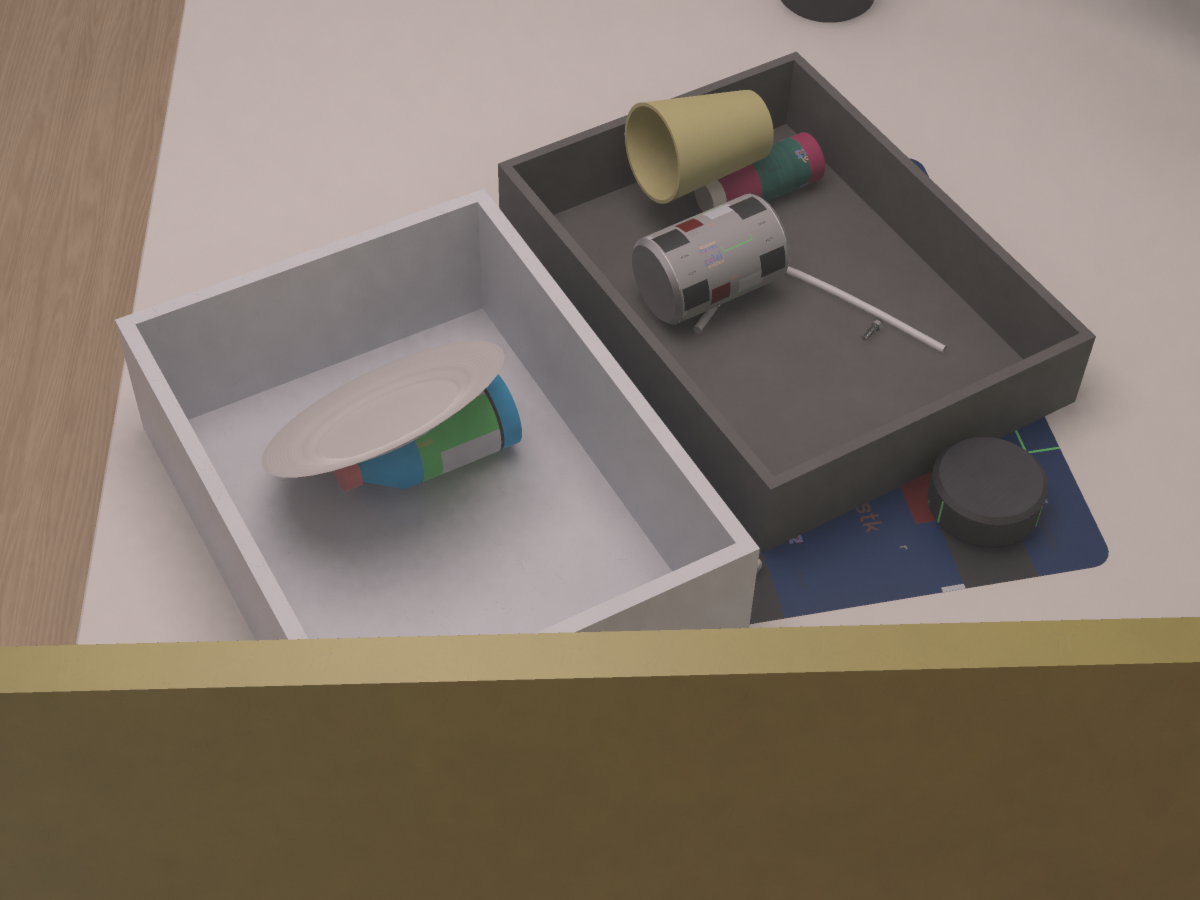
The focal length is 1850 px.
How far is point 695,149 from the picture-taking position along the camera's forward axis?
149.4 centimetres

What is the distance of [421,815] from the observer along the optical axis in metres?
0.74

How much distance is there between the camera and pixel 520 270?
4.595ft

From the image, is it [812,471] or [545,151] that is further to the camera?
[545,151]

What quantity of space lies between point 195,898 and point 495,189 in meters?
0.94

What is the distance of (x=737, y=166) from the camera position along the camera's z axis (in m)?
1.54

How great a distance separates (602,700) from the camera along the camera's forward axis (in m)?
0.68

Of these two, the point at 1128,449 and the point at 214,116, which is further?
the point at 214,116

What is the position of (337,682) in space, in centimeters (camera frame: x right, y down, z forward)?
(-9.4, 8.4, 66.5)

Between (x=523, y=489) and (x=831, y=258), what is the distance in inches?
14.15

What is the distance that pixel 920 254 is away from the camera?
156.5cm

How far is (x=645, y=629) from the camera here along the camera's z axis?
3.987ft

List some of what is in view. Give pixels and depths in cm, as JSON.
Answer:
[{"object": "plate", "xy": [383, 409], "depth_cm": 136.3}]

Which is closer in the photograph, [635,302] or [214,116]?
[635,302]

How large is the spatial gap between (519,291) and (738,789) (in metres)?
0.74

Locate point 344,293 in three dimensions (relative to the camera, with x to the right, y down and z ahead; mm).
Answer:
(-197, -121, 1426)

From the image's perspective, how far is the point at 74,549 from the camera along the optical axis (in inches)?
85.17

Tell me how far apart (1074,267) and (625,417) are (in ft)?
1.56
